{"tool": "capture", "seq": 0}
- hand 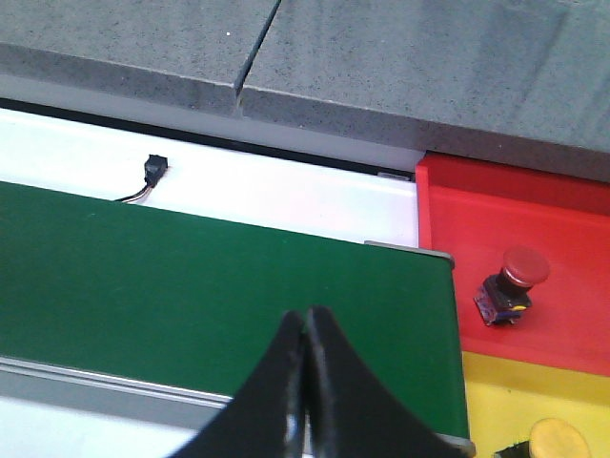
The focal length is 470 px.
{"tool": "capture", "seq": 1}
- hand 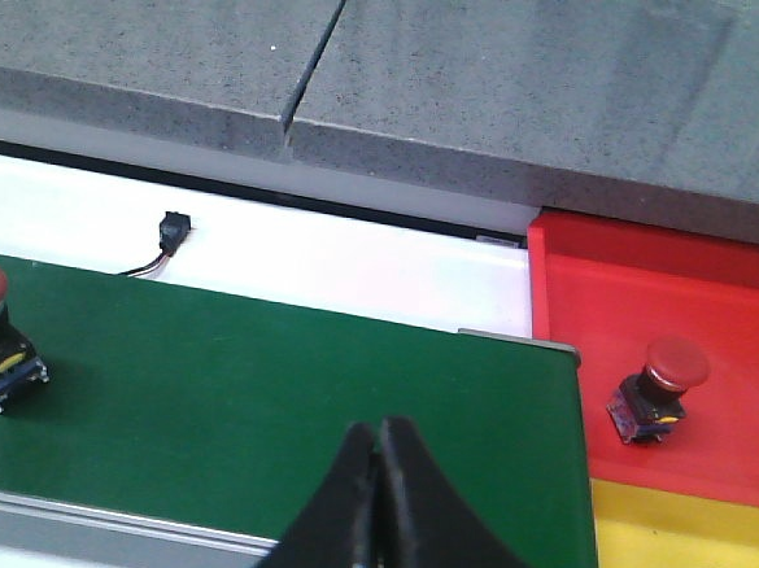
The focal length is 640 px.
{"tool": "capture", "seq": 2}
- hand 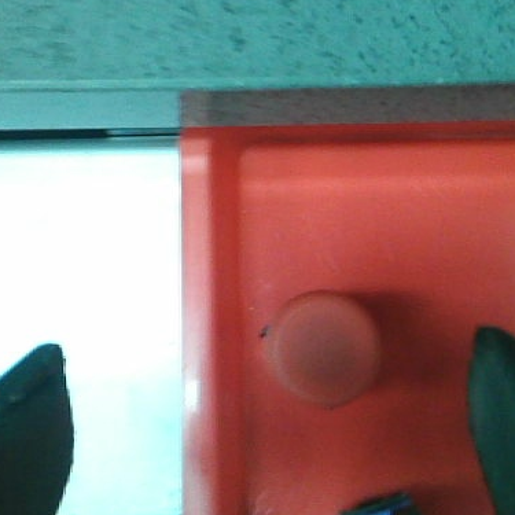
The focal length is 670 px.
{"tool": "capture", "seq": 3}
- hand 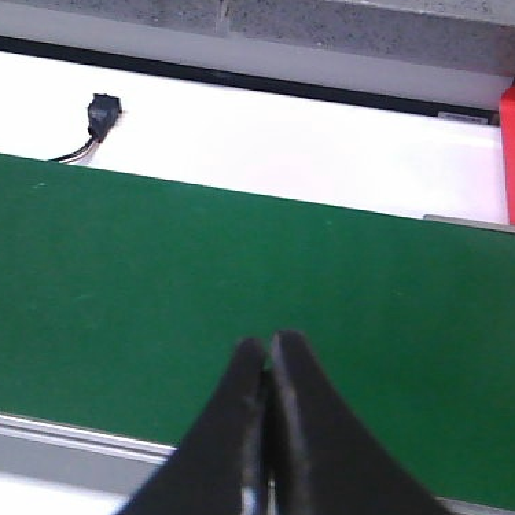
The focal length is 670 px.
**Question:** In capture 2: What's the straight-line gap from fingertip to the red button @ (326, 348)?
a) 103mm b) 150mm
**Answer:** a

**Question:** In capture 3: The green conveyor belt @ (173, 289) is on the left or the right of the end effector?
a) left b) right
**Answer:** a

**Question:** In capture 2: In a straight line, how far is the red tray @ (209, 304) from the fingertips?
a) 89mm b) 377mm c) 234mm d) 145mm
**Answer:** d

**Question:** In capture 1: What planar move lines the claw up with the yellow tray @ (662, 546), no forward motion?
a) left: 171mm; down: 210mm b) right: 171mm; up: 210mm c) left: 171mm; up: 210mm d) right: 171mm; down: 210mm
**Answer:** d

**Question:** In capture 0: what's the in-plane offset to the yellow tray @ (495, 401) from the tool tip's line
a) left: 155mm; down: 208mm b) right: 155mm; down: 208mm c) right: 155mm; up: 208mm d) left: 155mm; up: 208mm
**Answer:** b

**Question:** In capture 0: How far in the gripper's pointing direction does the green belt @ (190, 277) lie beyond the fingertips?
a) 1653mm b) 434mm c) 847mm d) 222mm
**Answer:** d

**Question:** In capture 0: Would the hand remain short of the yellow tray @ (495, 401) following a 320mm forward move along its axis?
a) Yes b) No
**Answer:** b

